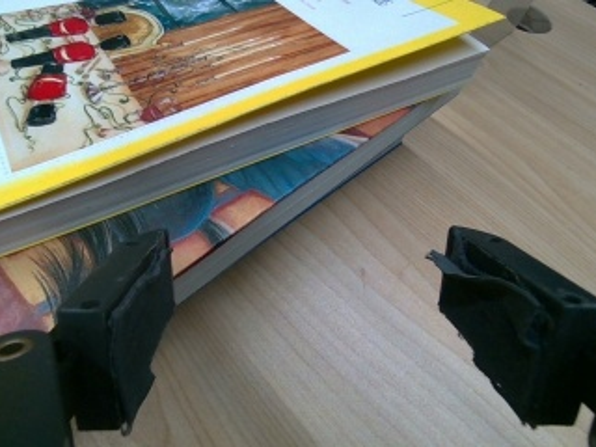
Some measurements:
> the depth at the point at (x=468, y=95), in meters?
0.269 meters.
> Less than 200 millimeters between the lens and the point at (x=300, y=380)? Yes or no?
Yes.
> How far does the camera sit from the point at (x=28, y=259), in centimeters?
10.3 centimeters.
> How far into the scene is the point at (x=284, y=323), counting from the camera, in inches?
6.4 inches.
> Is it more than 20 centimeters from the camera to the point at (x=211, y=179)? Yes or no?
No.
